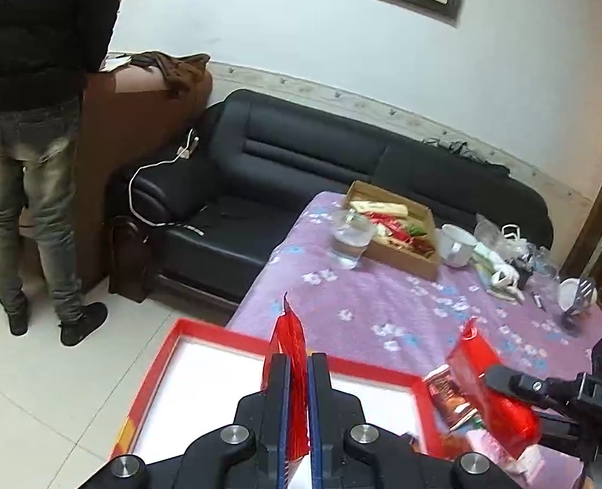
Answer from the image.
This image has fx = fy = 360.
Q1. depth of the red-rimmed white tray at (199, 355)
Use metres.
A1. around 0.32 m

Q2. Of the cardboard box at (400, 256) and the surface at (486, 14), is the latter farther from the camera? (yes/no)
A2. yes

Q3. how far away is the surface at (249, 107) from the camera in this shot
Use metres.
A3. around 1.63 m

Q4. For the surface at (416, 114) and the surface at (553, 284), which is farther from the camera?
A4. the surface at (416, 114)

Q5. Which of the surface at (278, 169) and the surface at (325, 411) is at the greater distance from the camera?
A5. the surface at (278, 169)

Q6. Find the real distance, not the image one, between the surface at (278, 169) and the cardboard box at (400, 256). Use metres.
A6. around 1.08 m

